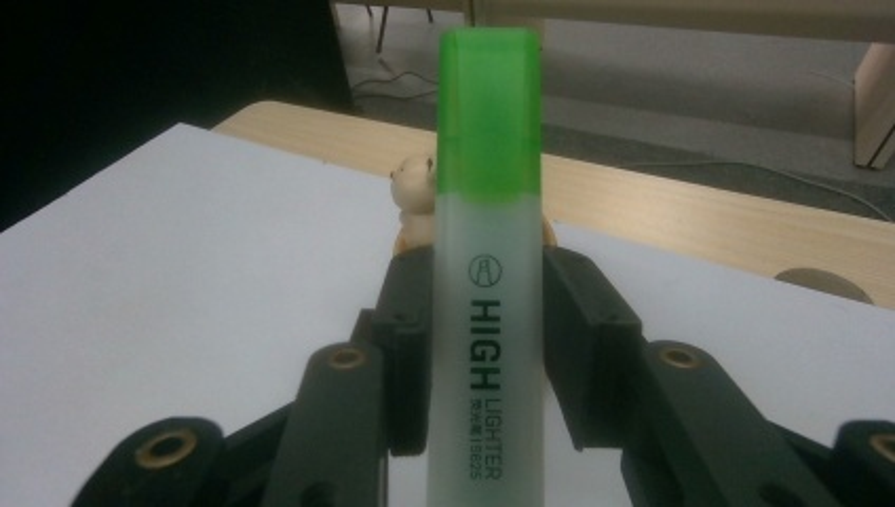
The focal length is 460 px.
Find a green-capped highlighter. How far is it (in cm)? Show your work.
Position in the image: (486, 412)
Edge pixels: (435, 267), (539, 267)
Apparent size = 539 − 435 = 104 px
Actual size ≈ 2.1 cm
Depth = focal length × actual size / apparent size = 460 × 2.1 / 104 = 9.3 cm
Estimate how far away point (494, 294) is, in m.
0.090
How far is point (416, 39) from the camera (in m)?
2.112
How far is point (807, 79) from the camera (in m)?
1.645
